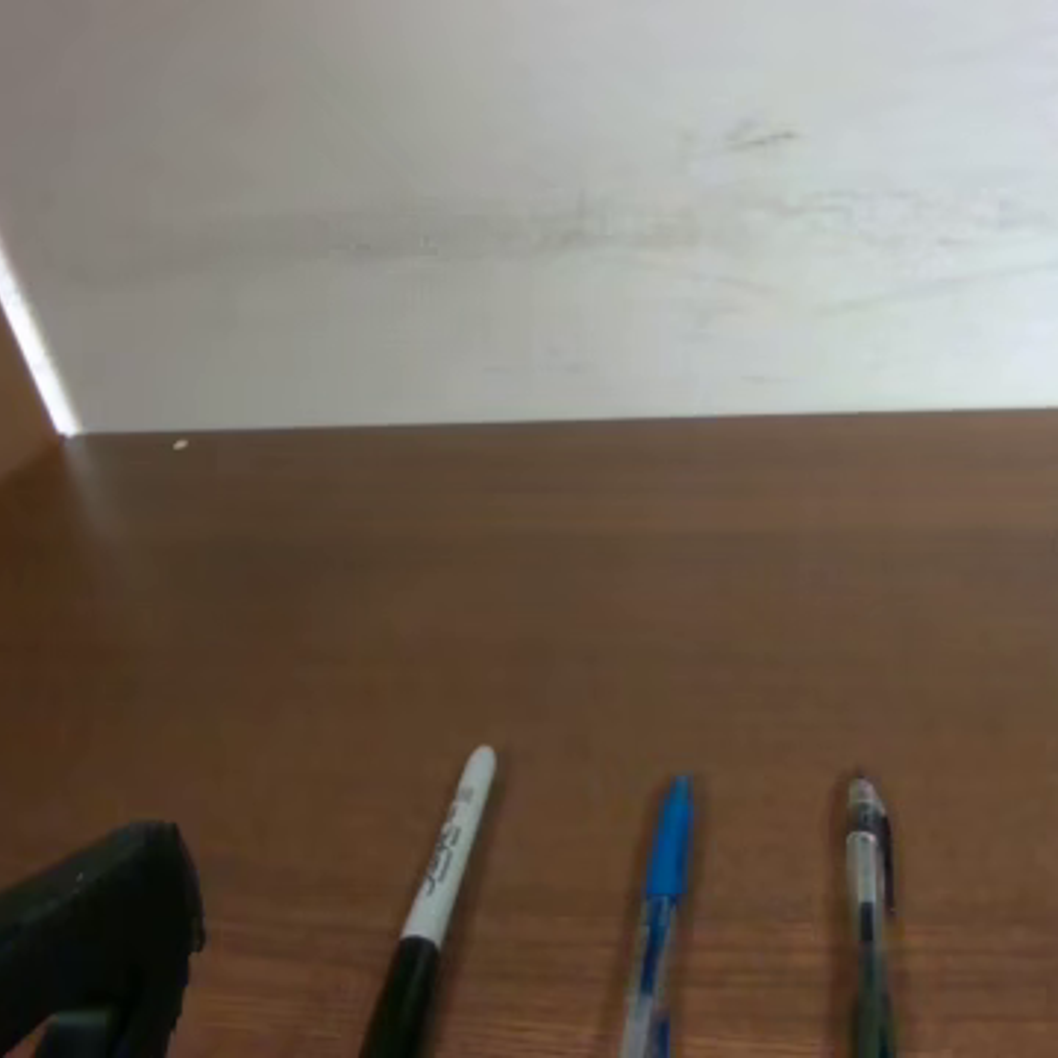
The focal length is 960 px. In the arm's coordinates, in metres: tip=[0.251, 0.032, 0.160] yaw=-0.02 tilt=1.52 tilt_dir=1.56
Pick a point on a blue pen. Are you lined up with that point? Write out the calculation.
Blue pen: at (648, 988)
Where the gripper would land if lowered straight down: below the image
Offset right in the image: about -0.020 m
Offset up in the image: about 0.106 m
Image right, in the arm's axes = (cos(yaw), sin(yaw)) = (cos(-0.02), sin(-0.02)) = (1.000, -0.020)
Image up, in the arm's axes = (-sin(yaw), cos(yaw)) = (0.020, 1.000)
Move = offset right * image right + offset up * image up = -0.020 * (1.000, -0.020) + 0.106 * (0.020, 1.000) = (-0.018, 0.106) m
Goal = tip + move = (0.251, 0.032) + (-0.018, 0.106) = (0.233, 0.138) m
Distance to move = sqrt((-0.018)^2 + 0.106^2) = 0.108 m
Lined up (within 0.02 m)? 0.108 >= 0.02, so no
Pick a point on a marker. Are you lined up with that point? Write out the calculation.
Marker: at (398, 1000)
Where the gripper would land if lowered straight down: below the image
Offset right in the image: about -0.090 m
Offset up in the image: about 0.101 m
Image right, in the arm's axes = (cos(yaw), sin(yaw)) = (cos(-0.02), sin(-0.02)) = (1.000, -0.020)
Image up, in the arm's axes = (-sin(yaw), cos(yaw)) = (0.020, 1.000)
Move = offset right * image right + offset up * image up = -0.090 * (1.000, -0.020) + 0.101 * (0.020, 1.000) = (-0.088, 0.103) m
Goal = tip + move = (0.251, 0.032) + (-0.088, 0.103) = (0.163, 0.135) m
Distance to move = sqrt((-0.088)^2 + 0.103^2) = 0.135 m
Lined up (within 0.02 m)? 0.135 >= 0.02, so no
